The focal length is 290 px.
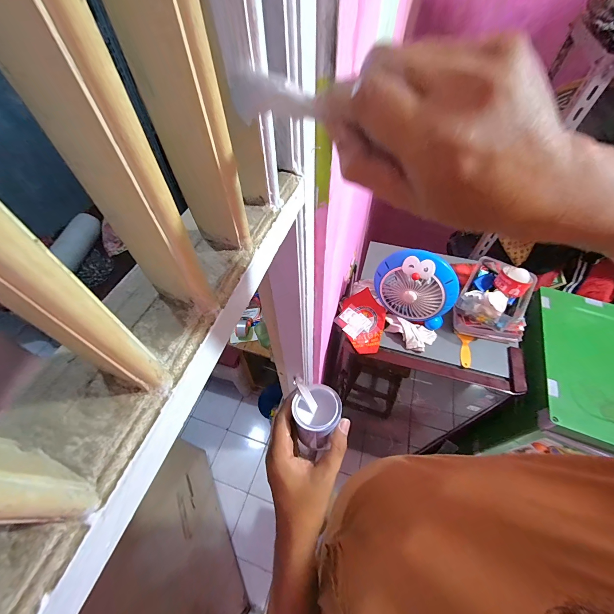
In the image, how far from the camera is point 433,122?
11.8 cm

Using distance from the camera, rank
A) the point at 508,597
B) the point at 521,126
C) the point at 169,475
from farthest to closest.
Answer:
the point at 169,475, the point at 508,597, the point at 521,126

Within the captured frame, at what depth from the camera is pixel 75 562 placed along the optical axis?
0.15m

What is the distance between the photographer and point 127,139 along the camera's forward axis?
0.12 m

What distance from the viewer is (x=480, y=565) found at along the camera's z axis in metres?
0.21

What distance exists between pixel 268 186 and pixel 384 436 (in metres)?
2.23

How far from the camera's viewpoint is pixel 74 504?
0.473ft

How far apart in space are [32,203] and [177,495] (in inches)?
57.34

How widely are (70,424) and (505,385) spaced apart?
3.265 feet

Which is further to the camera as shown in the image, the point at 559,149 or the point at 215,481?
the point at 215,481

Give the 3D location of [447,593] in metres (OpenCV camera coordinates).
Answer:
(0.102, 0.209, 0.211)

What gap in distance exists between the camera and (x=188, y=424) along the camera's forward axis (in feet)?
6.59

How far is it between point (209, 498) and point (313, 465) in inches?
73.87

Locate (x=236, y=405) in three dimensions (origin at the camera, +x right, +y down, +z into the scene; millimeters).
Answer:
(-548, 767, 2265)

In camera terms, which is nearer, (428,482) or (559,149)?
(559,149)

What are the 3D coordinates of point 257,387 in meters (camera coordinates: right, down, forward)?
(-0.358, 0.586, 2.105)

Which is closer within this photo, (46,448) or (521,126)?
(521,126)

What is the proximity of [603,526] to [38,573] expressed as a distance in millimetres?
335

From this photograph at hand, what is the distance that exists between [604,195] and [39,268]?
0.901ft

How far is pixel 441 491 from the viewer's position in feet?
1.03

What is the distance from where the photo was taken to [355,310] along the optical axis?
98.8 cm

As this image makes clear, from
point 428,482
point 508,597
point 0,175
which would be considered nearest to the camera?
point 0,175

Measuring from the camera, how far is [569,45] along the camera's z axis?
989mm
